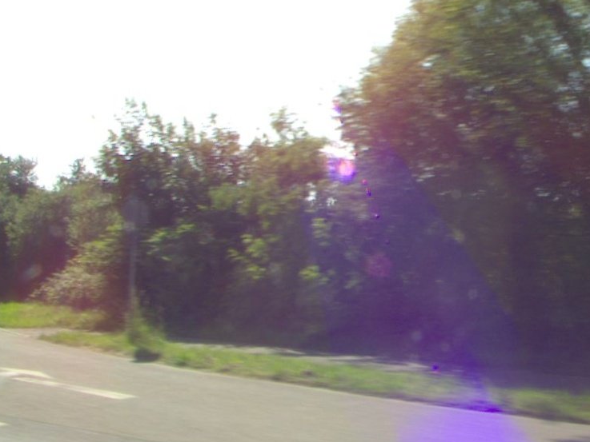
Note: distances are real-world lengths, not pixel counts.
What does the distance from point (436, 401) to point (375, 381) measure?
193 cm

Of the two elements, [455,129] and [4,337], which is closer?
[455,129]

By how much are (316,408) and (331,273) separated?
871cm

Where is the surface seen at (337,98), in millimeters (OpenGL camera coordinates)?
(891, 2370, -16043)

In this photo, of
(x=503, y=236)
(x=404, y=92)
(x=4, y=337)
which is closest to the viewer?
(x=503, y=236)

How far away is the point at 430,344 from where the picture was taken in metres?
15.5

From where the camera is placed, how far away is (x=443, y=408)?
916cm

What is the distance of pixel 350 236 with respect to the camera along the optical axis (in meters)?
18.7

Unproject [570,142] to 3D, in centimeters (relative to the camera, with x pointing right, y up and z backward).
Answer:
(461, 127, -1279)

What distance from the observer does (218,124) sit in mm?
24660

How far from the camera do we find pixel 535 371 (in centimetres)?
1299

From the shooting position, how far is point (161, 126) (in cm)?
2607

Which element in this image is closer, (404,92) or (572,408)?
(572,408)

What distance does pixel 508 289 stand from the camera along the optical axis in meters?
14.1

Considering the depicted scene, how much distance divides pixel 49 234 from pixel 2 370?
28.4 meters

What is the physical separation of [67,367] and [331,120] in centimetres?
708

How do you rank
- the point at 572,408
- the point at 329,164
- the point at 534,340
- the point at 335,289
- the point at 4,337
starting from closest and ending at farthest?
the point at 572,408 → the point at 534,340 → the point at 335,289 → the point at 4,337 → the point at 329,164

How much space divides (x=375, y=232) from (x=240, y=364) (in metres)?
5.66

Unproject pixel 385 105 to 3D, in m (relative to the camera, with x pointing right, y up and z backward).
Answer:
(1.91, 2.32, -16.39)

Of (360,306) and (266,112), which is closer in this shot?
(360,306)

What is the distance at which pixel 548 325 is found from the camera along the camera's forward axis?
44.2 feet

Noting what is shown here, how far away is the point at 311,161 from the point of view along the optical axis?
1890 centimetres

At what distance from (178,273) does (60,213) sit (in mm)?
22512
